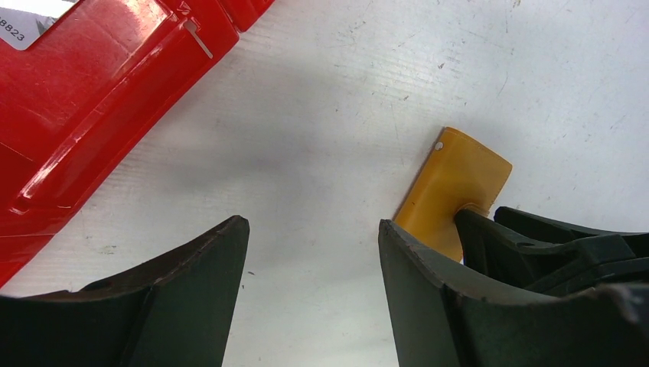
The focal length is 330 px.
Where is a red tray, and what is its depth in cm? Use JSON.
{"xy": [73, 139], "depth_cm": 12.5}
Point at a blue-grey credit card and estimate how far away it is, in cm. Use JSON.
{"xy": [34, 22], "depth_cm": 13.8}
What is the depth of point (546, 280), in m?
0.159
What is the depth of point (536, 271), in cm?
17.2
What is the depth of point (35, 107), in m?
0.149
